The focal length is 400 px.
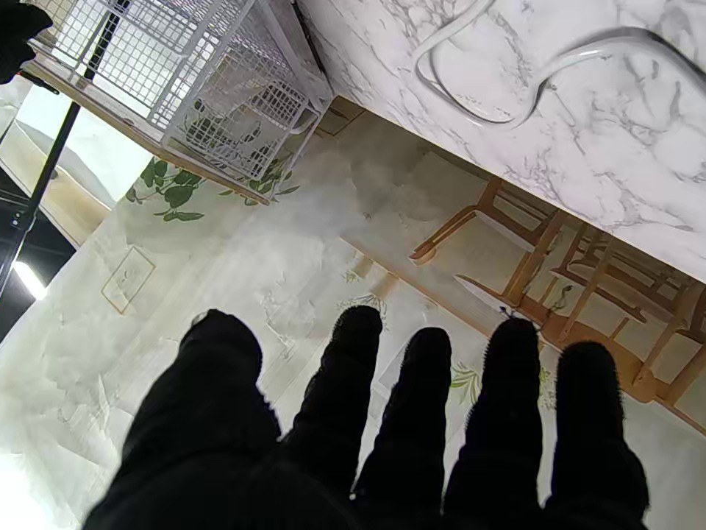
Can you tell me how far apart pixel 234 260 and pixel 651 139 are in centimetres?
73.9

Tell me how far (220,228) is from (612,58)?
2.601 ft

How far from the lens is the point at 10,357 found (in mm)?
971

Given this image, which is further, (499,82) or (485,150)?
(485,150)

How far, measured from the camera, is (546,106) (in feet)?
0.900

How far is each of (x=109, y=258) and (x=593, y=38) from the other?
40.13 inches

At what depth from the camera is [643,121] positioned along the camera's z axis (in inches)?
8.79

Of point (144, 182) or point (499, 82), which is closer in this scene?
point (499, 82)

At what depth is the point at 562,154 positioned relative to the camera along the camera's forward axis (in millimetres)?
318

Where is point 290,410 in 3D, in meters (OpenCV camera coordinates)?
(-0.103, 0.246, 0.679)

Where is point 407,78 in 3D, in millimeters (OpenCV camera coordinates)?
(52, -174, 381)

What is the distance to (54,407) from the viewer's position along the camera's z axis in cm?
88.8

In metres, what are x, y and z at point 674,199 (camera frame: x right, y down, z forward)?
(0.229, -0.047, 0.270)

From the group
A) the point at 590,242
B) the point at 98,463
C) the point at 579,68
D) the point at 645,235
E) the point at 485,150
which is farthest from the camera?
the point at 98,463

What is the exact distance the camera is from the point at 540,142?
1.063ft

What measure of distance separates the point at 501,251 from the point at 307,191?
405 mm

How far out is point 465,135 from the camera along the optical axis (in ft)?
1.350

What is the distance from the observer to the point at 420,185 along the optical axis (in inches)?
30.32

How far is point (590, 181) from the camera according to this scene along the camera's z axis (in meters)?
0.326

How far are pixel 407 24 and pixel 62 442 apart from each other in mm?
1005

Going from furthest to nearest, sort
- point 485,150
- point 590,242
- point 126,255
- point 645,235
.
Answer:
point 126,255, point 590,242, point 485,150, point 645,235

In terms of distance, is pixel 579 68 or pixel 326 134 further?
pixel 326 134

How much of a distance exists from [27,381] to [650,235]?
3.893 ft
